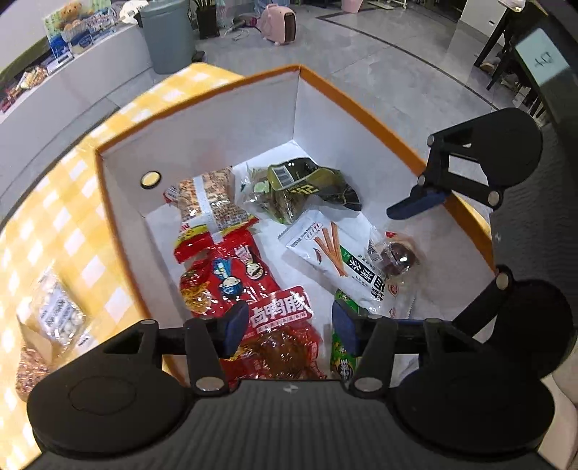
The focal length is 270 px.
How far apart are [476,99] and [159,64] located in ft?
6.011

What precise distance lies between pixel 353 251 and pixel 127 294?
0.217 m

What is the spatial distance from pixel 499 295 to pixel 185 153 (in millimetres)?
266

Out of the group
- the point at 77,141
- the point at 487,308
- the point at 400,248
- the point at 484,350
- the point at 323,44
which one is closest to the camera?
the point at 484,350

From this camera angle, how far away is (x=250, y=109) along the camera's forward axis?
243mm

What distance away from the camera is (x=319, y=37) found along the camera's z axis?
1.326 meters

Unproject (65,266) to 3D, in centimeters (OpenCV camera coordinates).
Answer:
(-25.4, 3.0, 22.6)

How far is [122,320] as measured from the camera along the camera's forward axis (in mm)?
210

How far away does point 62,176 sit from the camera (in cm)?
27.9

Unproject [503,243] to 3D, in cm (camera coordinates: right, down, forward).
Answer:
(9.7, 0.1, 9.4)

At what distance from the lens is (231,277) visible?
21.7 cm

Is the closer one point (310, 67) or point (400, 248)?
point (400, 248)

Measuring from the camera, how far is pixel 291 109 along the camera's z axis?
0.278 metres

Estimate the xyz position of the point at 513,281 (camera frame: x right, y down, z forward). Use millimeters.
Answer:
(99, 18, 87)

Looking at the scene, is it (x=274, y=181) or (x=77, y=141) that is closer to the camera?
(x=274, y=181)

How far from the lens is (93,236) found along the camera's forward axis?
244 millimetres

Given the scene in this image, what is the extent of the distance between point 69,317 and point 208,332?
21.2 centimetres

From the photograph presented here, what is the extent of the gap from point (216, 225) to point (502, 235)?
20.8cm

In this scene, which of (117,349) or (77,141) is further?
(77,141)

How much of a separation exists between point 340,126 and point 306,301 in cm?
16.8

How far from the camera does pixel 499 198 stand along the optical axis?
0.099 m

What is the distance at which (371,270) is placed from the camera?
235 millimetres

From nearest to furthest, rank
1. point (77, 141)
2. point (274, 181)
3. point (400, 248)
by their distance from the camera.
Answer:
1. point (400, 248)
2. point (274, 181)
3. point (77, 141)
